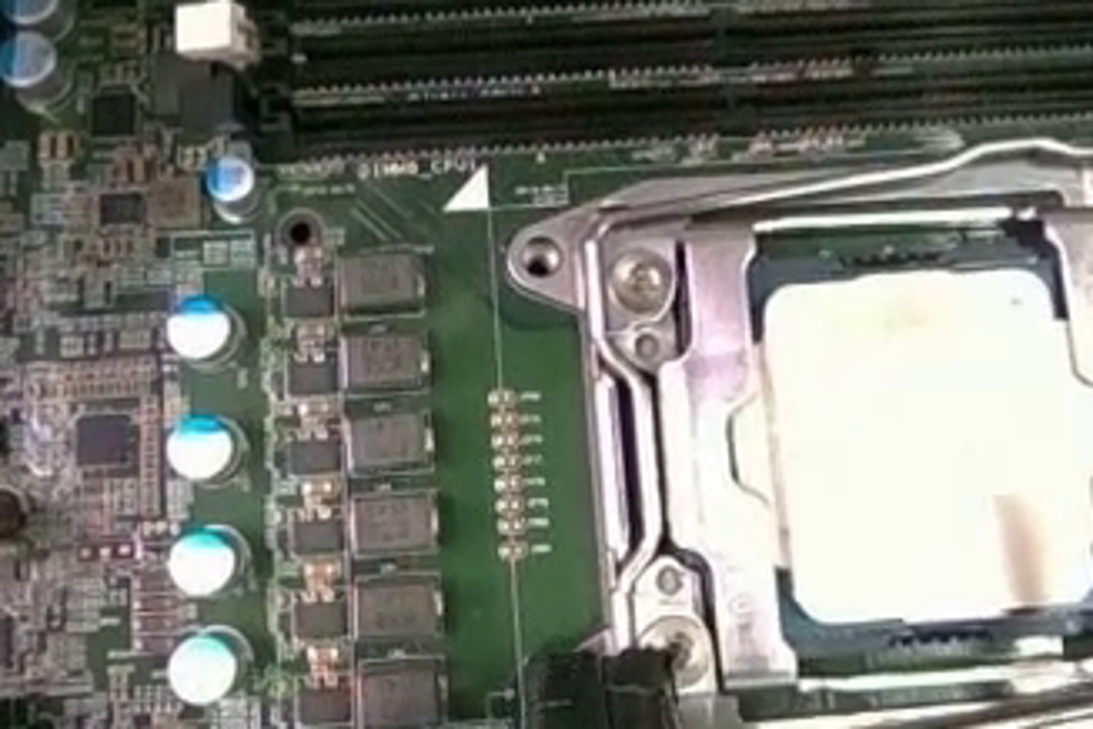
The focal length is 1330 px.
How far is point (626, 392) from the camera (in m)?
0.17
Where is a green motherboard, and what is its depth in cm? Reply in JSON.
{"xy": [65, 346], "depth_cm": 17.7}
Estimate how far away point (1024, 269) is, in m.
0.18
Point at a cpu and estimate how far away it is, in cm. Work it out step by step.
Location: (937, 453)
Opposite edges: (912, 273), (934, 623)
Span in the image = √((934 − 912)² + (623 − 273)²) = 351 px
Actual span ≈ 4.4 cm
Depth = focal length × actual span / span in the image = 1330 × 4.4 / 351 = 16.7 cm
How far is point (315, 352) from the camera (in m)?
0.18
